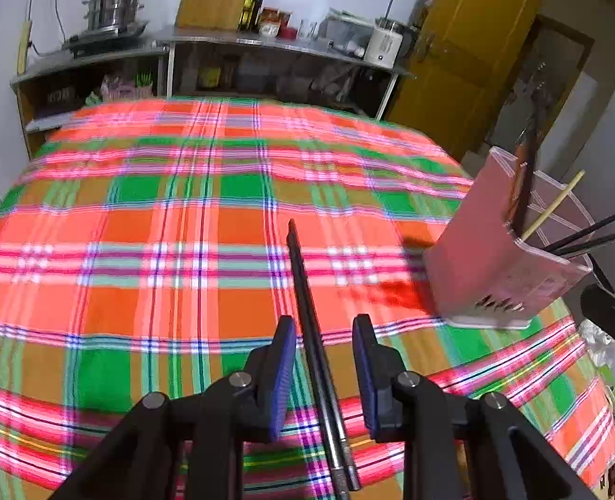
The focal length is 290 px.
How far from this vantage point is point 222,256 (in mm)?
232

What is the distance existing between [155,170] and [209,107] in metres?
0.224

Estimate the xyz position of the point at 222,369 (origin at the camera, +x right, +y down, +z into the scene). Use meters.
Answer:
(-0.057, 0.079, 0.175)

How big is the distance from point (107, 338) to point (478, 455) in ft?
0.699

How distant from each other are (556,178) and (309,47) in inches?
97.00

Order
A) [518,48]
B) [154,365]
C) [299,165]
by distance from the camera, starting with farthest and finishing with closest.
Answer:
[518,48], [299,165], [154,365]

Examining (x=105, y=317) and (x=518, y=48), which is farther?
(x=518, y=48)

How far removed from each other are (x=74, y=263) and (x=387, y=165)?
0.398 meters

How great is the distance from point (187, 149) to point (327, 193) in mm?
179

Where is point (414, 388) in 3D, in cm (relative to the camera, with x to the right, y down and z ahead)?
(3.0, 3.9, 7.2)

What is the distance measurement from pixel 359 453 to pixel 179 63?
146.9 cm

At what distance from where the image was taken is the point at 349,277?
252 millimetres

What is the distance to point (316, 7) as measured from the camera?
44.56 inches

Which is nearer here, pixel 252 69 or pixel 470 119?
pixel 252 69

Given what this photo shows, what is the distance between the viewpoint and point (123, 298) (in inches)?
7.21

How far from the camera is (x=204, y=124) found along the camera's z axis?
389 millimetres

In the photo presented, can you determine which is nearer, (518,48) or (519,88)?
(518,48)

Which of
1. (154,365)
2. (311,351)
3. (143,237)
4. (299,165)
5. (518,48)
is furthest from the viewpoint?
(518,48)

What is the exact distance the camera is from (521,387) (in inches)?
8.07

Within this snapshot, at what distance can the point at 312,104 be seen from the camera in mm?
1335

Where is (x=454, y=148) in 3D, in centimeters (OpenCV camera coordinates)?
(102.1, -71.7, 176.4)

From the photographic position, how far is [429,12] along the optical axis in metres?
0.973

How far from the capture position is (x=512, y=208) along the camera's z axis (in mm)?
170
